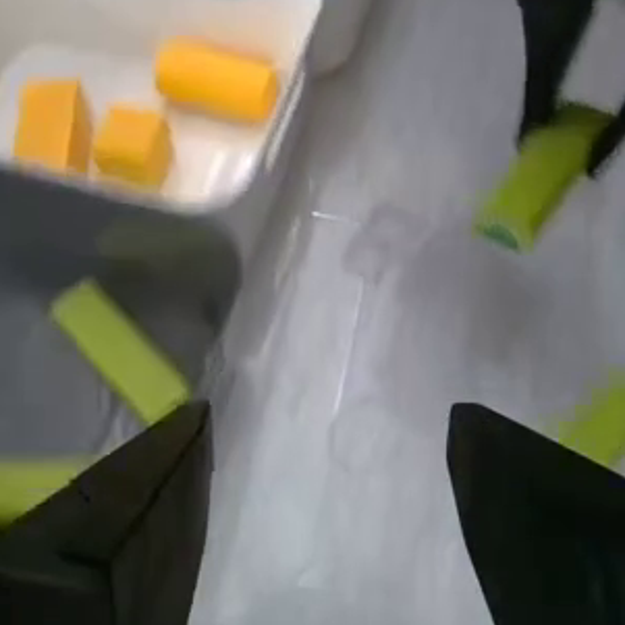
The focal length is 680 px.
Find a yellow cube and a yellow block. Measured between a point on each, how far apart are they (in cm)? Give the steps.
Yellow cube: pixel (133, 146), depth ~ 32.7 cm
Yellow block: pixel (216, 82), depth ~ 34.5 cm
Offset across the image ~ 5.5 cm
Depth offset = 34.5 - 32.7 = 1.8 cm
Distance = sqrt(offset across the image**2 + depth offset**2) = sqrt(5.5**2 + 1.8**2) = 5.8 cm
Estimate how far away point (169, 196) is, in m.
0.350
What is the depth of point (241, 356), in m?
0.317
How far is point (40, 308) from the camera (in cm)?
33.1
